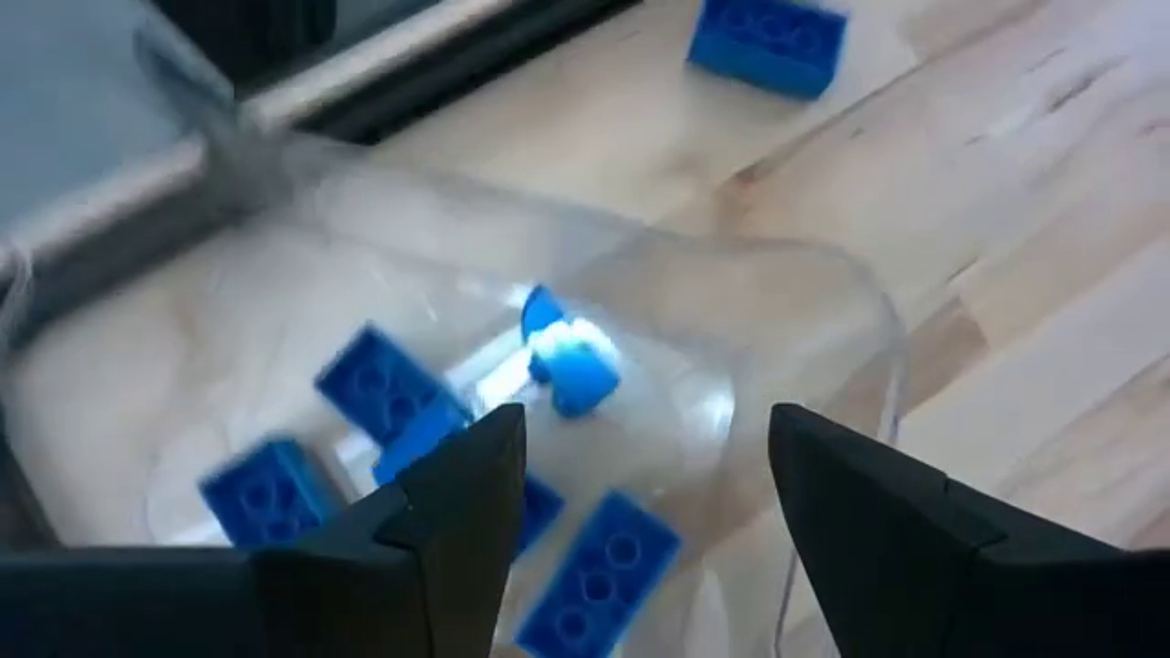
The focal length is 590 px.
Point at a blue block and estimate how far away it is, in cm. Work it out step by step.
Location: (624, 549)
Opposite edges: (562, 565), (634, 610)
Size in the image = √((634 - 562)² + (610 - 565)²) = 85 px
Real size ≈ 3.1 cm
Depth = focal length × real size / size in the image = 590 × 3.1 / 85 = 21.5 cm
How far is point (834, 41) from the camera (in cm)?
26.0
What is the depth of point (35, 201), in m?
0.234
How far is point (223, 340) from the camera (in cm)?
24.1
